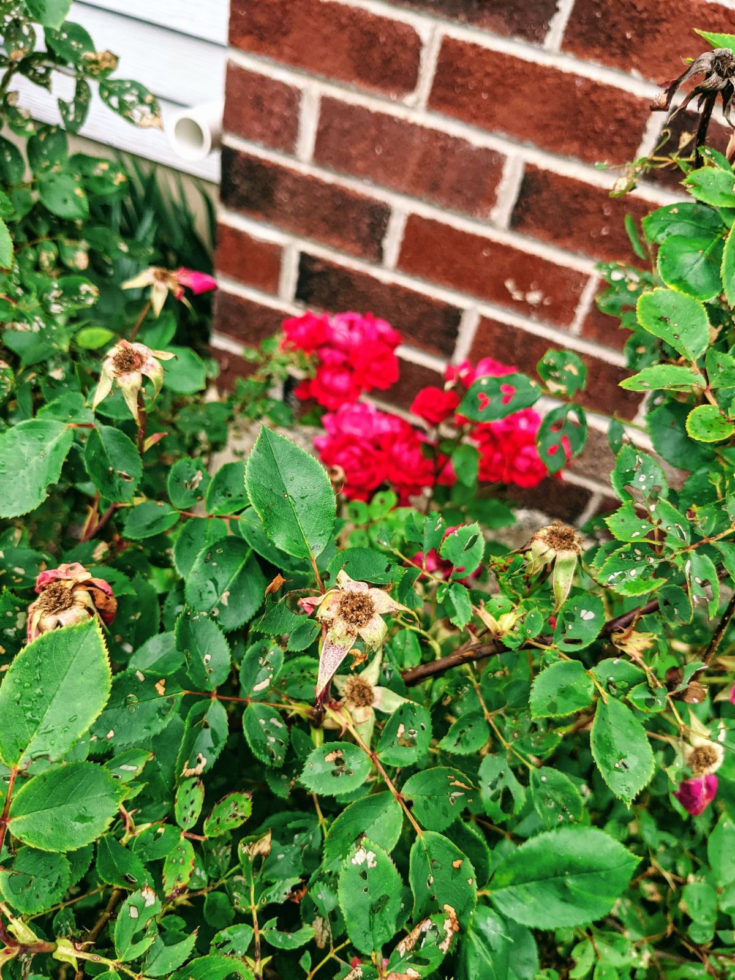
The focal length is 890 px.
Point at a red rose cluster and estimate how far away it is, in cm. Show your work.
Pixel: (488, 436)
Edge pixels: (444, 375), (541, 480)
Apparent size = √((541 − 444)² + (480 − 375)²) = 143 px
Physical size ≈ 11.8 cm
Depth = focal length × physical size / apparent size = 890 × 11.8 / 143 = 73.4 cm
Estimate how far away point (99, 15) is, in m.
0.995
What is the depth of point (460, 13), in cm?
68.4
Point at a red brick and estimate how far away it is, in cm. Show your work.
Pixel: (537, 104)
Edge pixels: (437, 73), (641, 135)
Apparent size = √((641 − 437)² + (135 − 73)²) = 213 px
Physical size ≈ 16.7 cm
Depth = focal length × physical size / apparent size = 890 × 16.7 / 213 = 69.8 cm
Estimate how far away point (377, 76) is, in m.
0.725
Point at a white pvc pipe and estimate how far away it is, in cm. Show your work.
Pixel: (195, 130)
Edge pixels: (174, 150), (223, 105)
Apparent size = √((223 − 174)² + (150 − 105)²) = 67 px
Physical size ≈ 6.3 cm
Depth = focal length × physical size / apparent size = 890 × 6.3 / 67 = 83.7 cm
